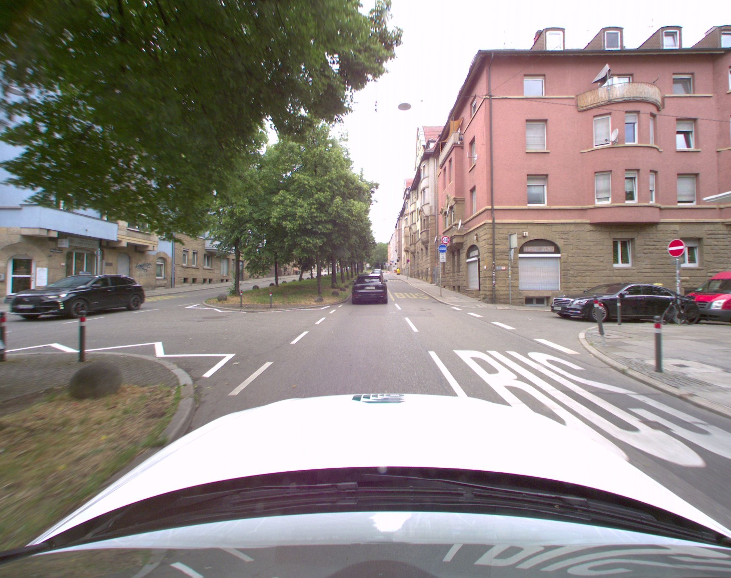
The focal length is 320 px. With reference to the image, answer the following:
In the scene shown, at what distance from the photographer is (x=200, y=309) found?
15.4 metres

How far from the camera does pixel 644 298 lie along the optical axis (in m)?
11.2

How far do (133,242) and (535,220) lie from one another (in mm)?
27125

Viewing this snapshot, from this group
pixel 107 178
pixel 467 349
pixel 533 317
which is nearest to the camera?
pixel 107 178

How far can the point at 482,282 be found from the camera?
62.2ft

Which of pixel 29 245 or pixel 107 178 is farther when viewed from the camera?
pixel 29 245

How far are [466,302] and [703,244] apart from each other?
45.9 feet

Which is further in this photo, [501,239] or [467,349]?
[501,239]

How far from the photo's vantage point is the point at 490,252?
1805 cm

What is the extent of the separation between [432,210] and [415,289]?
12.0 m

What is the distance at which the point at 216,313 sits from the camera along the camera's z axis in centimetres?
1371

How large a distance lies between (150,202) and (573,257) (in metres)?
20.1

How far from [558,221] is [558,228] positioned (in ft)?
1.33

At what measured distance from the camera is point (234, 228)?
18.1m

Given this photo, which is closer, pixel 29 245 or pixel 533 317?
pixel 533 317

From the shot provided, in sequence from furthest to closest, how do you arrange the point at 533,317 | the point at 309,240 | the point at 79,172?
1. the point at 309,240
2. the point at 533,317
3. the point at 79,172

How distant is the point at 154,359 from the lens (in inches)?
231

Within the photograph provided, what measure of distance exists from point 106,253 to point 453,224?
24475mm

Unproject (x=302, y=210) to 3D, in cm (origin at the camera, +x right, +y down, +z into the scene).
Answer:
(-325, -405, 1645)

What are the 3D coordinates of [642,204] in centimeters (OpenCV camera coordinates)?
(1532, -461, 1694)

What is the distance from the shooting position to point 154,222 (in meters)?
4.89

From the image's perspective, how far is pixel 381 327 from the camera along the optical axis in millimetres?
9491

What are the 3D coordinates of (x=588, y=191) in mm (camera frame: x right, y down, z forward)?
(12929, -5566, 17767)
